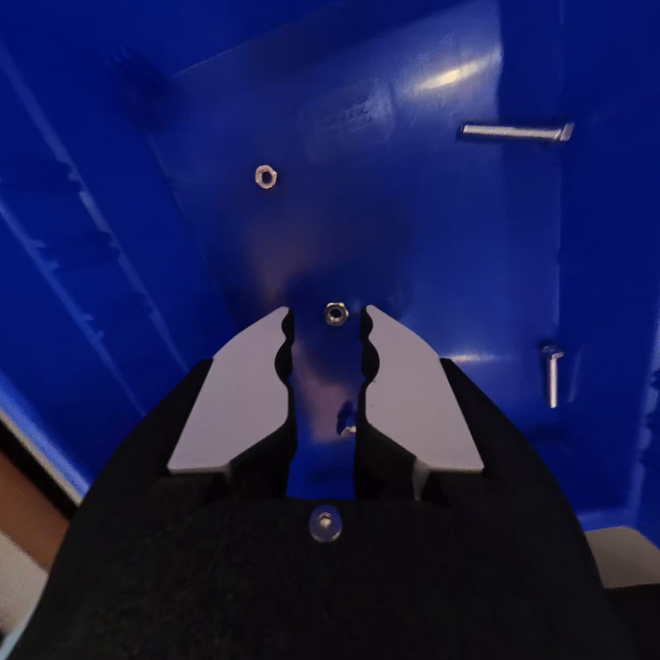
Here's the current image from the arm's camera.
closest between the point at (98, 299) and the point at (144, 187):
the point at (98, 299)
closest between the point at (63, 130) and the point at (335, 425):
the point at (63, 130)
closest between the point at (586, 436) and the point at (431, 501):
the point at (431, 501)
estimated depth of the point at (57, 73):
95 mm
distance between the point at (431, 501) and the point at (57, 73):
176 mm
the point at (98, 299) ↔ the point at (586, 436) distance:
254 mm
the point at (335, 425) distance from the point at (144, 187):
173 mm
